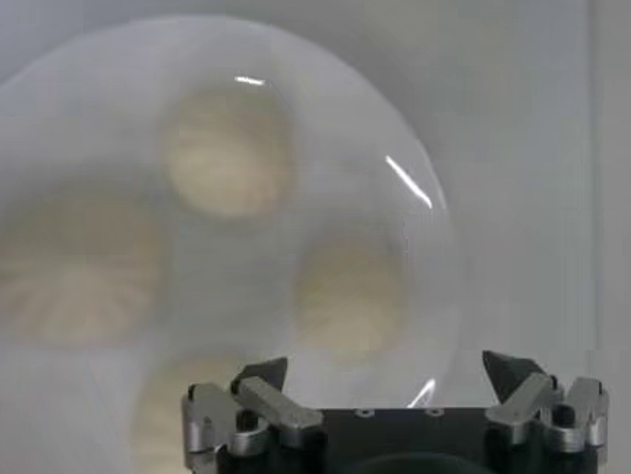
Between the spot at pixel (226,28) and the spot at pixel (534,120), the lens is nearest to the spot at pixel (226,28).
Between the spot at pixel (98,61) and the spot at pixel (300,384), the lens is nearest to the spot at pixel (98,61).
The spot at pixel (179,438) appears at a camera distance of 290 mm.
Seen from the camera, the spot at pixel (21,107) lies at a depth of 262 mm.
